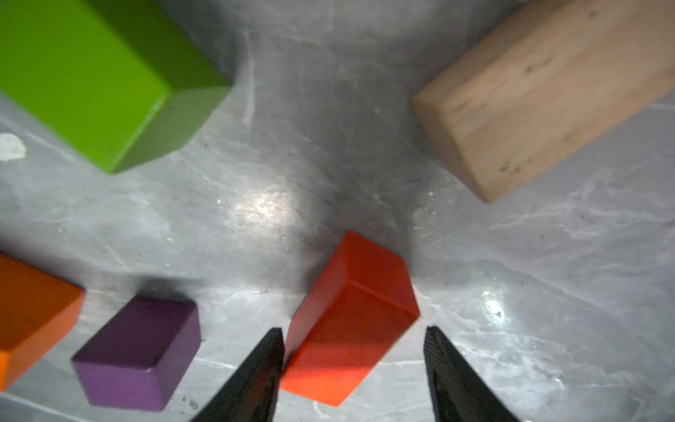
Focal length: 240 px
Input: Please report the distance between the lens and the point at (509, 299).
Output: The depth is 11.6 cm.
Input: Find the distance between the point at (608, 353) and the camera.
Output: The depth is 13.4 cm.
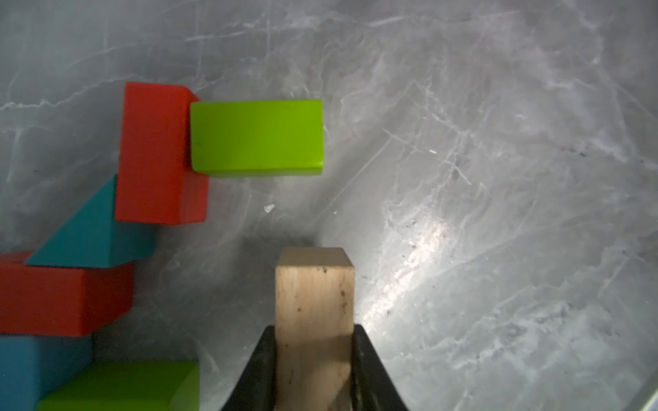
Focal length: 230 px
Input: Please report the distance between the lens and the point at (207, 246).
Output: The depth is 13.3 cm.
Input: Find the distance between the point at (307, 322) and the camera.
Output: The depth is 7.9 cm.
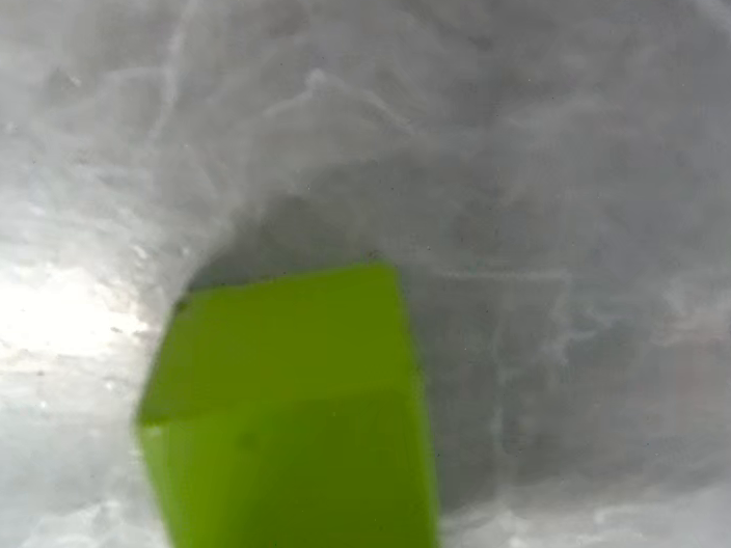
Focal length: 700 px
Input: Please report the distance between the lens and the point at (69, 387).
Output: The depth is 9.7 cm.
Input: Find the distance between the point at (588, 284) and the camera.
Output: The depth is 10.1 cm.
